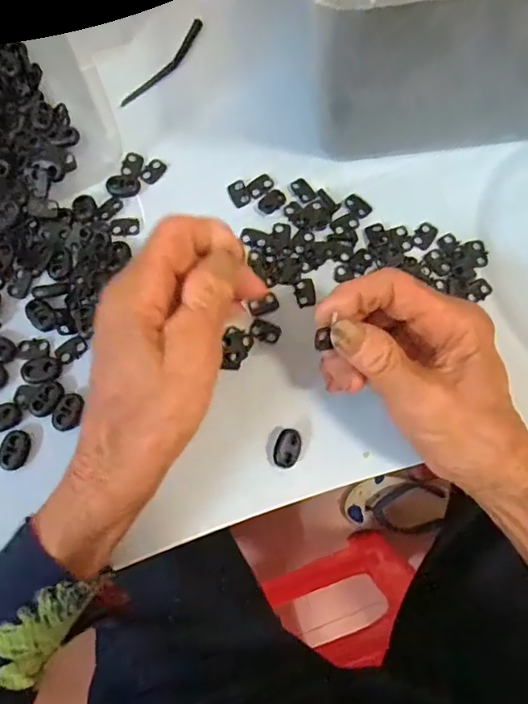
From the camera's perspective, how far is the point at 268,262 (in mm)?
328

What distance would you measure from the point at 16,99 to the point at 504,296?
0.34m

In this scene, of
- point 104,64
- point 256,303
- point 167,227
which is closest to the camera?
point 167,227

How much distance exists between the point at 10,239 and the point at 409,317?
9.58 inches

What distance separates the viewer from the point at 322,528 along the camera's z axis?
37.17 inches

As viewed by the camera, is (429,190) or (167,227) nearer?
(167,227)

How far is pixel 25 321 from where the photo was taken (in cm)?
31.4

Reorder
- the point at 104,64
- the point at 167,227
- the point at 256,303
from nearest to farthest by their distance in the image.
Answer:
the point at 167,227 < the point at 256,303 < the point at 104,64

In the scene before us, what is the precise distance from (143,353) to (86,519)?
72 millimetres

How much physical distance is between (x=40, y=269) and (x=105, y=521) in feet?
0.58

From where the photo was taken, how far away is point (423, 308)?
0.821 ft

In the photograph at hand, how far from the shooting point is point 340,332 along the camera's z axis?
246 mm

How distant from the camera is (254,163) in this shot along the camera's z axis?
35.0 centimetres

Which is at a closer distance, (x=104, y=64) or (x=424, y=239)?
(x=424, y=239)

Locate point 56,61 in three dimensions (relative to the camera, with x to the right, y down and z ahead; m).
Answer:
(-0.141, -0.197, 0.355)

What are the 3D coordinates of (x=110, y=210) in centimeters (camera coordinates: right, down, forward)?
(-9.9, -9.1, 33.8)

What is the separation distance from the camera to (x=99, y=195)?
0.34m

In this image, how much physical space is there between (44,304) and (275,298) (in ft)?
0.46

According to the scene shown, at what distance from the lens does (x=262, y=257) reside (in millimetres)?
329

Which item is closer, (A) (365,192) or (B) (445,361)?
(B) (445,361)

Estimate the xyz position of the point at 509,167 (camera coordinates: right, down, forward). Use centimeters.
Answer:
(16.2, -12.2, 34.3)

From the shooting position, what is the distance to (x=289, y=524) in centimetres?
93.6

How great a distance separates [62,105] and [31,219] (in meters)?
0.09
